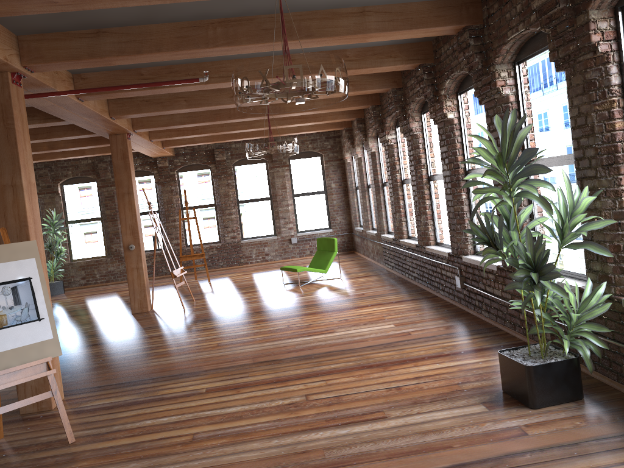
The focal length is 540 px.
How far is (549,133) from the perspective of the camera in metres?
4.78

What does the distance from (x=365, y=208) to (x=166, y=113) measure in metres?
5.85

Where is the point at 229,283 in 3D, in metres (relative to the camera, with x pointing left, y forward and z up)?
(1.77, 11.57, -1.59)

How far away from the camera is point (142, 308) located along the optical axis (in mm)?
9272

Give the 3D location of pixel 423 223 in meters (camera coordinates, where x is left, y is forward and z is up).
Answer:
(-1.69, 8.22, -0.23)

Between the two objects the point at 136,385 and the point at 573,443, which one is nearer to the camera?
the point at 573,443

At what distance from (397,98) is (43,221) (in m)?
10.1

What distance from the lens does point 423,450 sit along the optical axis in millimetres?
3360

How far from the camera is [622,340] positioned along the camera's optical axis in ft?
12.5

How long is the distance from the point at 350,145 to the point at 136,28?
8.20m

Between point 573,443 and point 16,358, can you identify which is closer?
point 573,443

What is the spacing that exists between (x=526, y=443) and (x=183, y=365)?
369 cm

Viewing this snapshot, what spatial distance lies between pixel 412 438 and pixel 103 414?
2.70 metres

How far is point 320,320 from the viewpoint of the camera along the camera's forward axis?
7.16 metres

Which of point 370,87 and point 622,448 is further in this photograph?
point 370,87

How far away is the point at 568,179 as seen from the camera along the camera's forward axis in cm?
361

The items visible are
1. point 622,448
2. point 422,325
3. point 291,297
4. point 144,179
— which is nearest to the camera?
point 622,448

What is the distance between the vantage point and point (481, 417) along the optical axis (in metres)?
3.73

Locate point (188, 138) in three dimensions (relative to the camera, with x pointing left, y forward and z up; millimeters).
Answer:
(2785, 12185, 1603)

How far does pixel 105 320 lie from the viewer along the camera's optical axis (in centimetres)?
900

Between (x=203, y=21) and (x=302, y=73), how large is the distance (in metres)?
2.08

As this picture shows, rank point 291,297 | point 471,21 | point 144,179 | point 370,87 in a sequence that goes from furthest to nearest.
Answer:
point 144,179, point 291,297, point 370,87, point 471,21

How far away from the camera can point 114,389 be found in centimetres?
528
